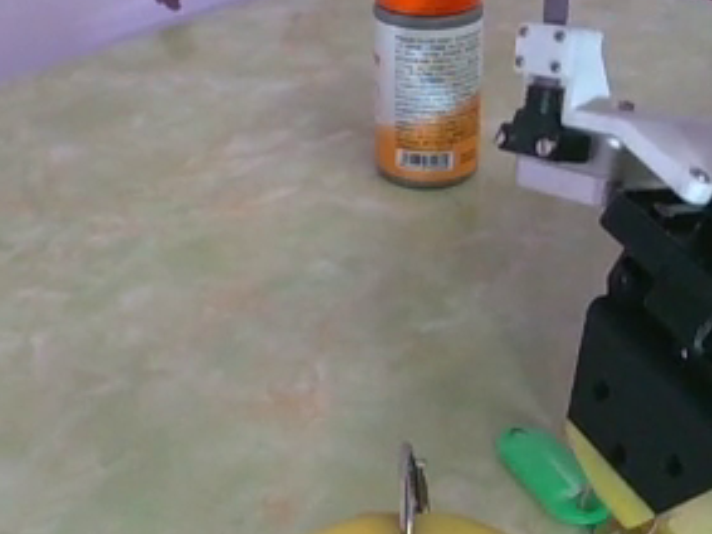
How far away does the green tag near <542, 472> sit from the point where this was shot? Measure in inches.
~12.6in
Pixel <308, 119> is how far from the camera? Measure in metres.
~0.564m
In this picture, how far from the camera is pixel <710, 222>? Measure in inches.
~9.9in
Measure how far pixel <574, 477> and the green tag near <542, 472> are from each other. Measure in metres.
~0.010m
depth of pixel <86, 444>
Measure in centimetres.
~34.9cm
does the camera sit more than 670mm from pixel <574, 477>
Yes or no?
No
